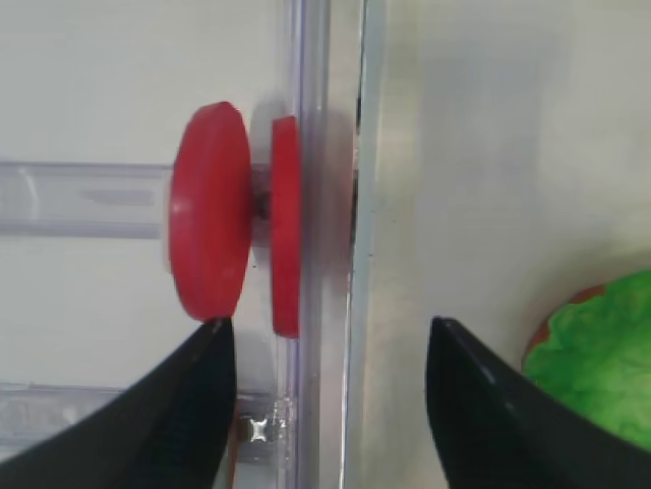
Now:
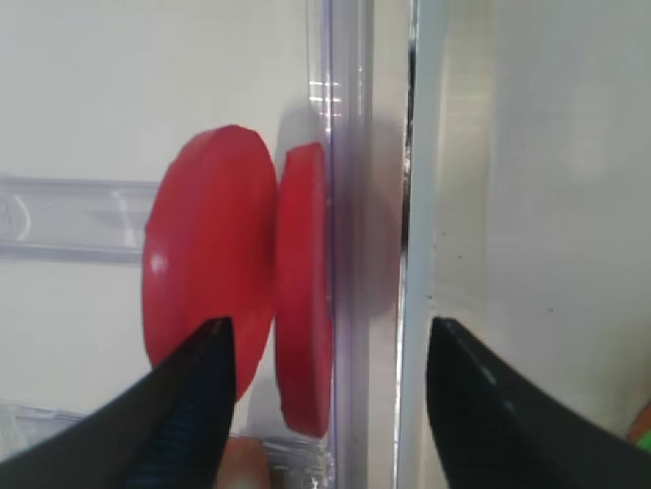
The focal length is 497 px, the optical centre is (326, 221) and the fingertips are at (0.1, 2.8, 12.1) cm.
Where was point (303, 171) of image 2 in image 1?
[287, 139]
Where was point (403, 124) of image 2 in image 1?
[352, 115]
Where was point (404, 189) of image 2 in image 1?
[354, 165]
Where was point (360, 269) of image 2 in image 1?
[316, 234]
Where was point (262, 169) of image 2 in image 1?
[243, 146]
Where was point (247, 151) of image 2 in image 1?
[234, 127]
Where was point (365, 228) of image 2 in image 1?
[321, 199]
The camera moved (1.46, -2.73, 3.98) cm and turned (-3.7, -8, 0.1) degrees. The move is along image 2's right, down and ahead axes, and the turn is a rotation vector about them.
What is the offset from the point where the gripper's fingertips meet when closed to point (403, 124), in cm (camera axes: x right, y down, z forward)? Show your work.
In image 1: (352, 115)
Lens distortion: small
Corrected for the turn = (352, 115) rotated by (3.7, 8, -0.1) degrees = (423, 79)
Shift in y = 79 − 124 = -45 px
Pixels from centre = 79 − 221 = -142 px
Depth = (focal length × move down − pixels from centre × move ahead) / shift = (497 × (-2.73) − (-142) × 3.98) / (-45) = (-1356.81 − (-565.16)) / (-45) = -791.65 / (-45) = 17.6 cm
Right of the camera = (x − centre x) × depth / focal length = (403 − 326) × 17.6 / 497 = 2.7 cm
Down from the camera = (y − centre y) × depth / focal length = (124 − 221) × 17.6 / 497 = -3.4 cm
Offset = (right, down, depth) − fingertips = (2.7, -3.4, 17.6) − (0.1, 2.8, 12.1) = (2.6, -6.2, 5.5) cm
Would the fingertips close on that exact spot? no
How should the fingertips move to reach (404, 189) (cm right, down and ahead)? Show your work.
In image 1: (354, 165)
Lens distortion: small
Corrected for the turn = (354, 165) rotated by (3.7, 8, -0.1) degrees = (425, 131)
Shift in y = 131 − 189 = -58 px
Pixels from centre = 131 − 221 = -90 px
Depth = (focal length × move down − pixels from centre × move ahead) / shift = (497 × (-2.73) − (-90) × 3.98) / (-58) = (-1356.81 − (-358.2)) / (-58) = -998.61 / (-58) = 17.2 cm
Right of the camera = (x − centre x) × depth / focal length = (404 − 326) × 17.2 / 497 = 2.7 cm
Down from the camera = (y − centre y) × depth / focal length = (189 − 221) × 17.2 / 497 = -1.1 cm
Offset = (right, down, depth) − fingertips = (2.7, -1.1, 17.2) − (0.1, 2.8, 12.1) = (2.6, -3.9, 5.1) cm
Would the fingertips close on that exact spot? no
